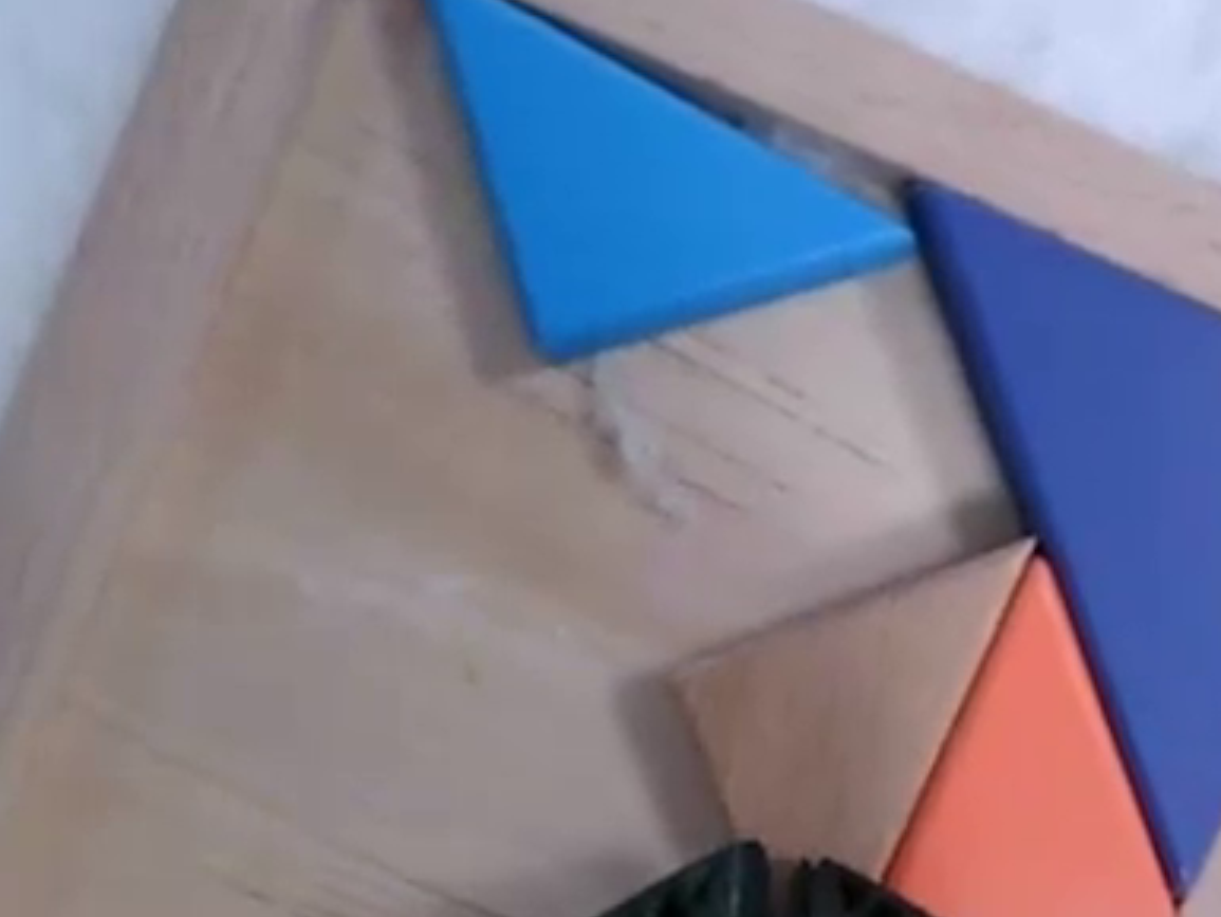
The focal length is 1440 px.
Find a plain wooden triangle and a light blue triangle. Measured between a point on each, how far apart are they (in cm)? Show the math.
Plain wooden triangle: pixel (822, 721), depth ≈ 12.7 cm
Light blue triangle: pixel (648, 217), depth ≈ 12.4 cm
Difference across the image ≈ 4.6 cm
Depth difference = 12.7 - 12.4 = 0.3 cm
Distance = √(difference across the image² + depth difference²) = √(4.6² + 0.3²) = 4.6 cm
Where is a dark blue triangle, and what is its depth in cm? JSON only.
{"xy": [1197, 468], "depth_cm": 12.7}
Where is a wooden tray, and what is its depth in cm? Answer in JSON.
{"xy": [280, 725], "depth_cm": 13.3}
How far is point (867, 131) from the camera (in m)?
0.125
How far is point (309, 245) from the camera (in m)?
0.130
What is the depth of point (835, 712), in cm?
12.7
